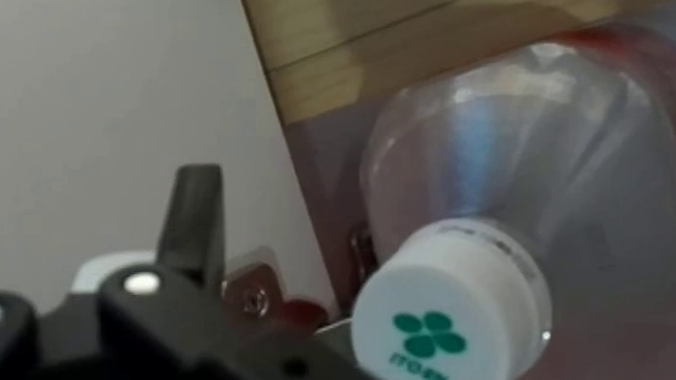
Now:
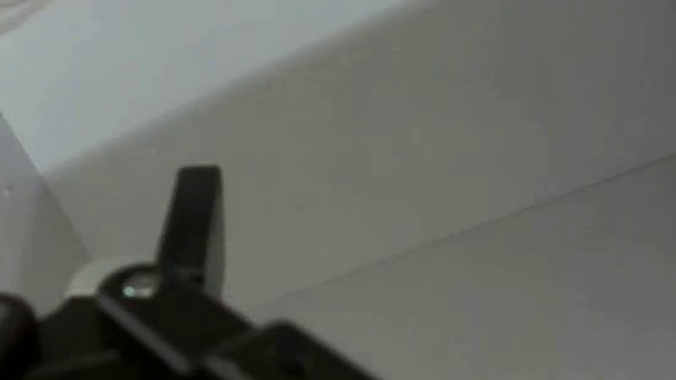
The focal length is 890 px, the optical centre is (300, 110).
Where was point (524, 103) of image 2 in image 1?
out of view
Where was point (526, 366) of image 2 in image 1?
out of view
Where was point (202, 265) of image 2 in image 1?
on the gripper
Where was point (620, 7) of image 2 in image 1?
out of view
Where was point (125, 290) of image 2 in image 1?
on the gripper
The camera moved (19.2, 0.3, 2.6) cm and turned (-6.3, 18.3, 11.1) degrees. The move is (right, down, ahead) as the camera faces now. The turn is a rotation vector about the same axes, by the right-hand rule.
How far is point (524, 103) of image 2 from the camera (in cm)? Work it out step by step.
In image 1: out of view, so can't triangulate
Depth by eye ≈ 44.0 cm
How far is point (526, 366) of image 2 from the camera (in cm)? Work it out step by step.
In image 1: out of view, so can't triangulate
Depth by eye ≈ 36.2 cm
